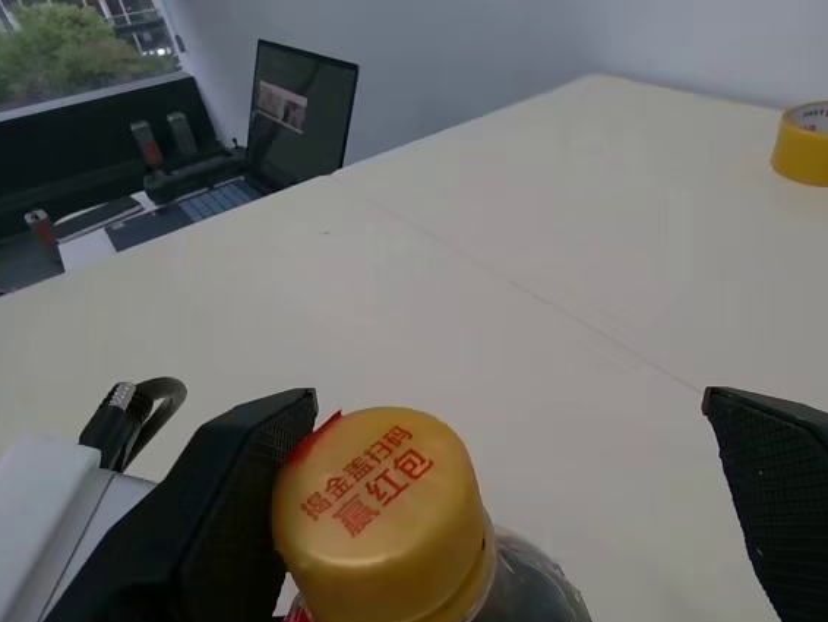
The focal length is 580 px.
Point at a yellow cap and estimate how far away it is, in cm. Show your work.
Position in the image: (382, 530)
Endpoints: (286, 561), (480, 501)
Span in pixels = √((480 - 286)² + (561 - 501)²) = 203 px
Actual span ≈ 2.5 cm
Depth = focal length × actual span / span in pixels = 580 × 2.5 / 203 = 7.1 cm
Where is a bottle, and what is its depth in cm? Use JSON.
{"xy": [424, 603], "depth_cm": 7.2}
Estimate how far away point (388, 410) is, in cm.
8.6
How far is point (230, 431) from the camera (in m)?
0.074
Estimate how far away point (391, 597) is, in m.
0.070
